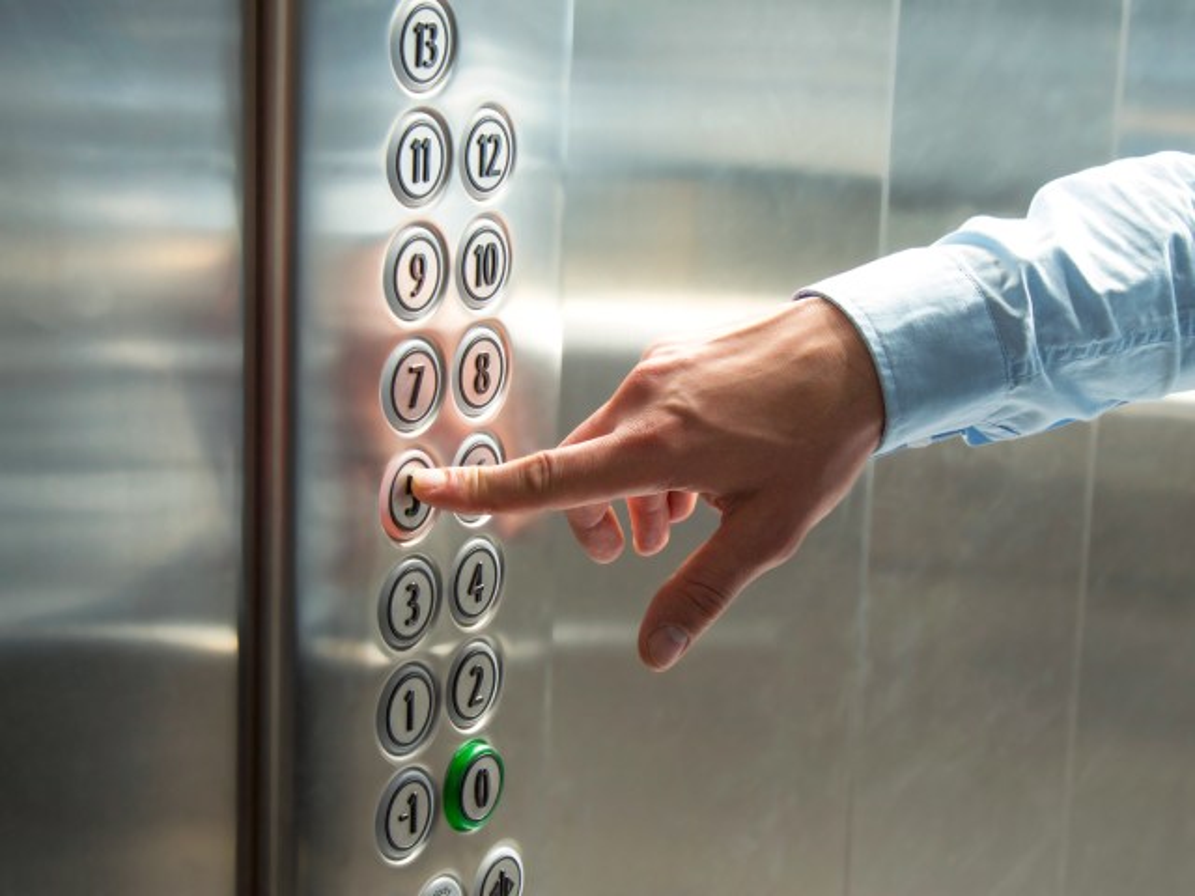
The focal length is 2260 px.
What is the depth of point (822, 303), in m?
0.846
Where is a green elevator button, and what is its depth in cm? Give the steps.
Pixel: (473, 786)
Endpoints: (463, 829), (484, 742)
Span in pixels = sqrt((484 - 463)**2 + (829 - 742)**2) = 89 px
Real span ~ 3.5 cm
Distance = focal length * real span / span in pixels = 2260 * 3.5 / 89 = 88.9 cm
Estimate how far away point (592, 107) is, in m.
0.961
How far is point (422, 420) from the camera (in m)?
0.832
